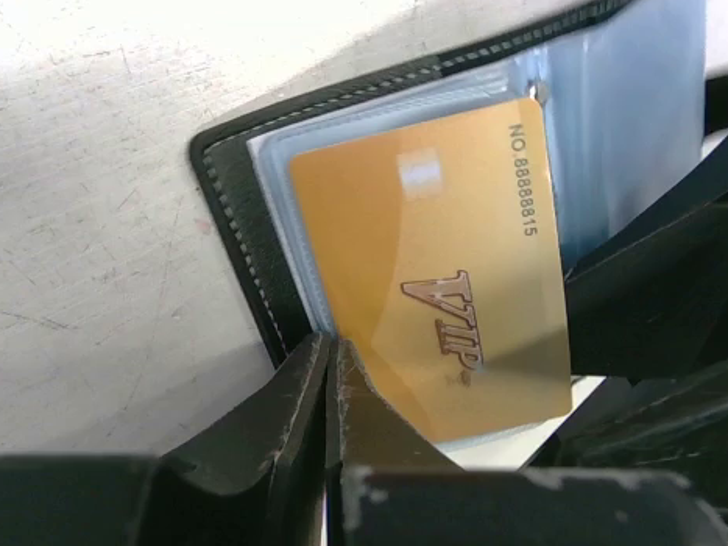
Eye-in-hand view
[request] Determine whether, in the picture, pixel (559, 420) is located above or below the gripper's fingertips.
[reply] below
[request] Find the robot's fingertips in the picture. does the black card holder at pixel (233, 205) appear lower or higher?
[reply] higher
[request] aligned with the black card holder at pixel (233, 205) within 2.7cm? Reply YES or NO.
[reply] NO
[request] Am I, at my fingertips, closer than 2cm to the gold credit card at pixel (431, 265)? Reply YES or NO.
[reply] NO
